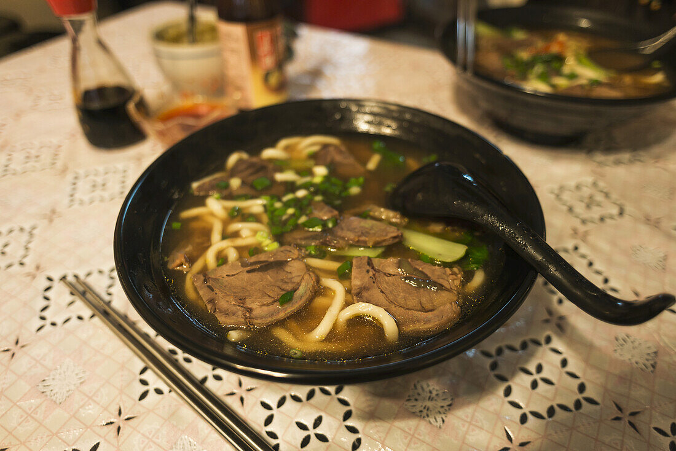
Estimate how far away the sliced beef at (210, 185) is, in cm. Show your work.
Edge pixels: (191, 188), (229, 181)
Physical span ≈ 2.9 cm
Span in the image = √((229 - 191)² + (188 - 181)²) = 39 px
Focal length ≈ 610 px
Distance = focal length · physical span / span in the image = 610 · 2.9 / 39 = 45.4 cm
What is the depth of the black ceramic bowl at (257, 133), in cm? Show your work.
Edge pixels: (113, 235), (546, 235)
Physical span ≈ 29.2 cm
Span in the image = 546 - 113 = 433 px
Distance = focal length · physical span / span in the image = 610 · 29.2 / 433 = 41.1 cm
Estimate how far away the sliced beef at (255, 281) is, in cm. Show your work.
Edge pixels: (207, 309), (314, 273)
Physical span ≈ 7.3 cm
Span in the image = √((314 - 207)² + (309 - 273)²) = 113 px
Distance = focal length · physical span / span in the image = 610 · 7.3 / 113 = 39.4 cm
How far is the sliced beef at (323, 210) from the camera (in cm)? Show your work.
Edge pixels: (311, 207), (339, 216)
Physical span ≈ 2.2 cm
Span in the image = √((339 - 311)² + (216 - 207)²) = 29 px
Distance = focal length · physical span / span in the image = 610 · 2.2 / 29 = 46.3 cm
